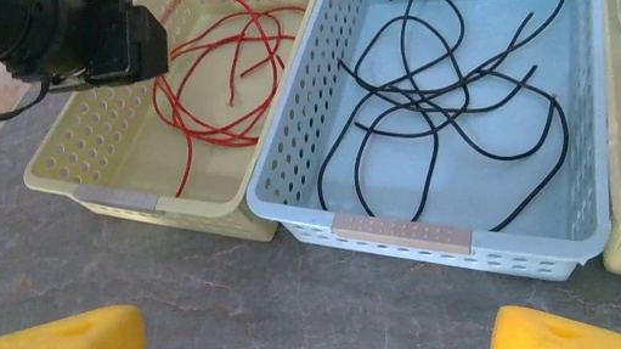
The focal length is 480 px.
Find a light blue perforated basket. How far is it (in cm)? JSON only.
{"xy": [456, 197], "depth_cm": 35.5}
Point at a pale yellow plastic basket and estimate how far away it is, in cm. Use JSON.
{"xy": [108, 155], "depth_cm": 46.0}
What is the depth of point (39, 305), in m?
0.416
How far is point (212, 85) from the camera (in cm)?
50.1
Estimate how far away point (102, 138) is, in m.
0.454
